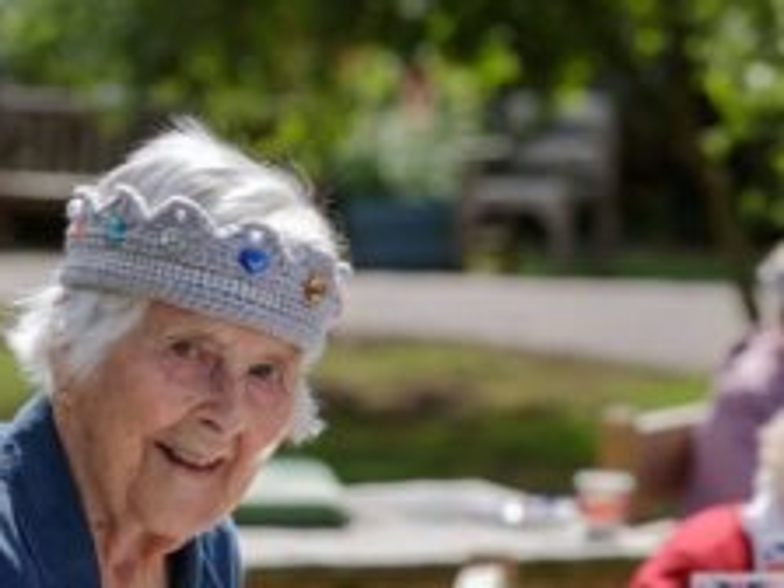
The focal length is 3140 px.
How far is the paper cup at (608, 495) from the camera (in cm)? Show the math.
Endpoints: (573, 486), (635, 486)
True size: about 13.2 cm
Apparent size = 635 - 573 = 62 px
Depth = focal length * true size / apparent size = 3140 * 13.2 / 62 = 668.5 cm
